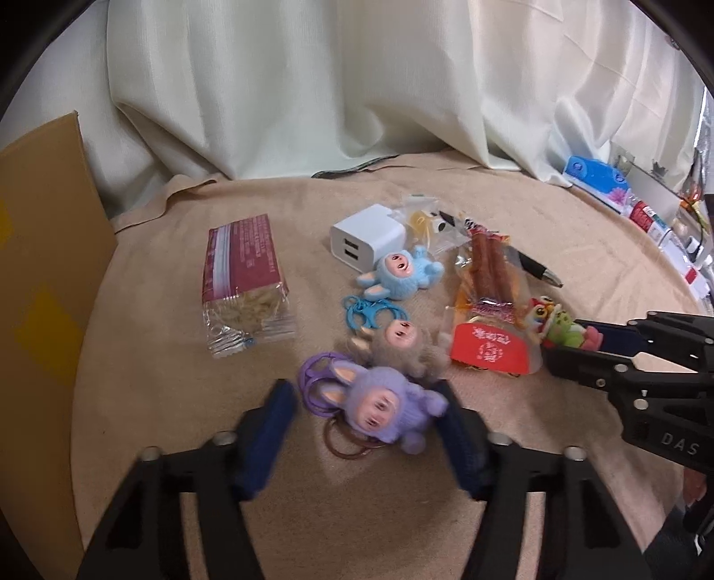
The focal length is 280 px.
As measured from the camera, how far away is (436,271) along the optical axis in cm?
15.5

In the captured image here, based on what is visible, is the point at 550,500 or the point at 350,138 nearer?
the point at 550,500

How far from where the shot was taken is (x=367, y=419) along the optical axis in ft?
0.311

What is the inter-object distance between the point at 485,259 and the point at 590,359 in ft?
0.289

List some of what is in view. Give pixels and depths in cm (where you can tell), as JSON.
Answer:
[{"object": "red-and-clear spicy strip packet", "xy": [491, 285]}, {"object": "black pen", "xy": [536, 267], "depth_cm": 16.1}, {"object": "white charger", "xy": [366, 236], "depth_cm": 16.4}, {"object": "snack pack", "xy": [243, 280], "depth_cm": 11.9}, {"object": "purple bunny doll keychain", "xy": [388, 411], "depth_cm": 9.4}, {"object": "shelf", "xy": [647, 213]}]

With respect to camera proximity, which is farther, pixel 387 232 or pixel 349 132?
pixel 349 132

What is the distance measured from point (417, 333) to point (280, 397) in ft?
0.213

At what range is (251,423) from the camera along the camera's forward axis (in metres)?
0.081

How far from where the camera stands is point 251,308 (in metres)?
0.119

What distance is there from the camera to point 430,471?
10.1cm

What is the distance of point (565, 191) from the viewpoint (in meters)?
0.340

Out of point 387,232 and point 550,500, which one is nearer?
point 550,500

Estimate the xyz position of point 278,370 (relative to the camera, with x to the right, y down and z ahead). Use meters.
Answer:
(-0.042, 0.030, 0.130)

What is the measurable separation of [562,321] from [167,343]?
23.1cm

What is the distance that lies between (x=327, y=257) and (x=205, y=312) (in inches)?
3.74

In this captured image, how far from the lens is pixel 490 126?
0.300 m

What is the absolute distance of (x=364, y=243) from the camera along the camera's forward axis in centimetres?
16.1

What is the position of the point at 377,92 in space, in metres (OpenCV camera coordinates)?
(0.017, -0.237, 0.228)
